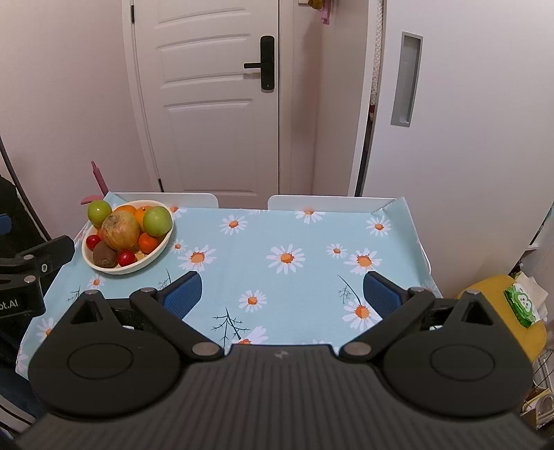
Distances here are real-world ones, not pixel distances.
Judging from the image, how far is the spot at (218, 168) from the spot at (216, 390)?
148.6 centimeters
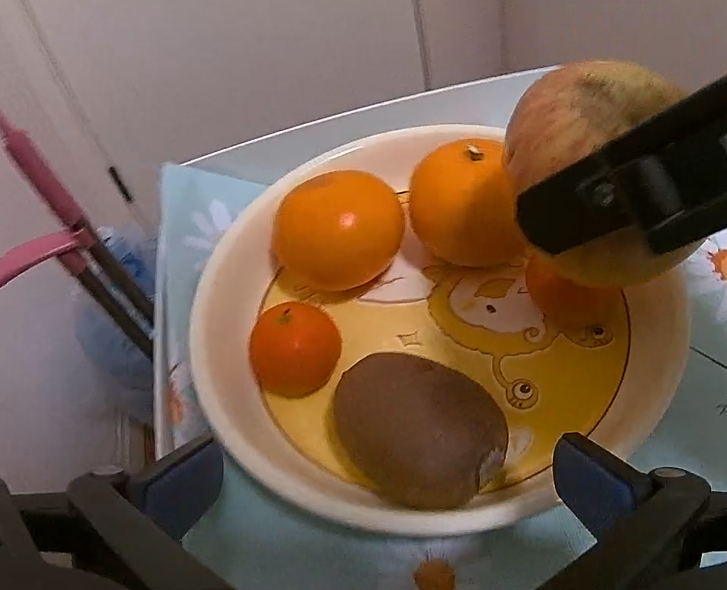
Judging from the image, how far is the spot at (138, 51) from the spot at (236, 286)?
100.9 centimeters
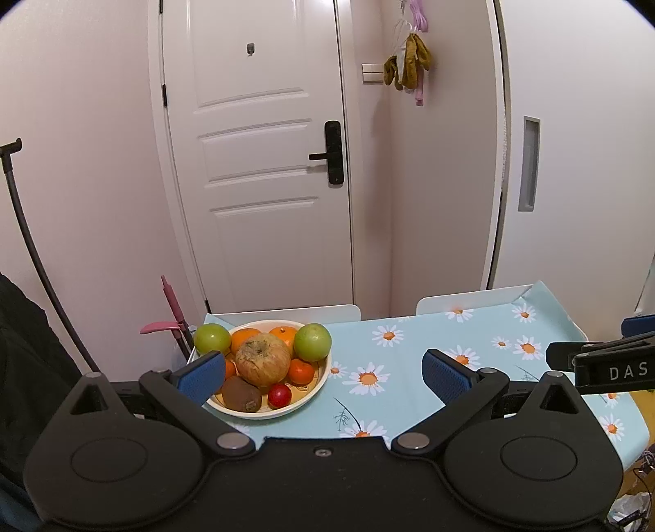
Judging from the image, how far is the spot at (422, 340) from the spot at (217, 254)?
115.0 centimeters
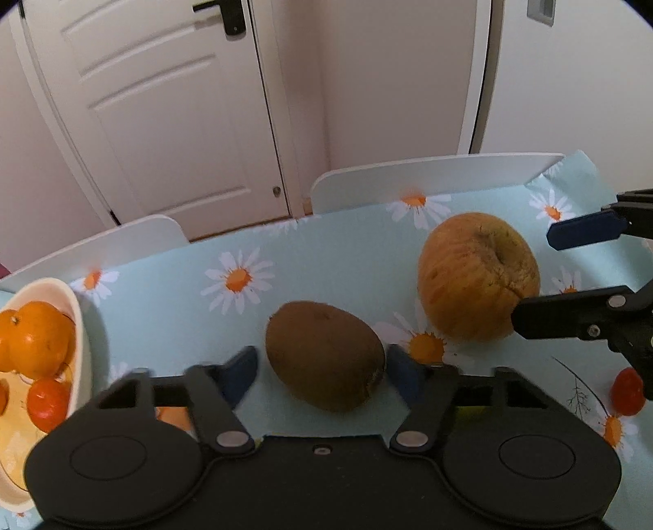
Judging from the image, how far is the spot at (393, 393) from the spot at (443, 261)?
7.4 centimeters
